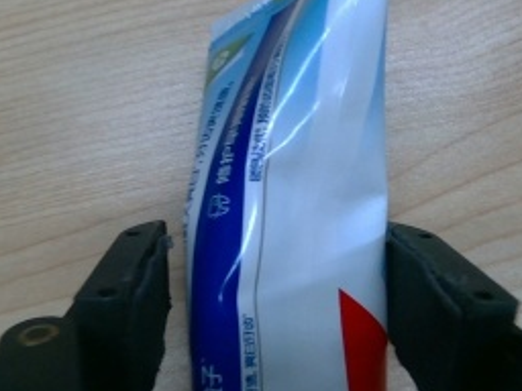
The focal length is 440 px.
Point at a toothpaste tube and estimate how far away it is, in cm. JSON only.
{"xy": [286, 212], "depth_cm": 8.2}
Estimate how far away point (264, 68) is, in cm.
8.6
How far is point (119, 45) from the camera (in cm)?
12.6
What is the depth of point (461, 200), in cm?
11.2
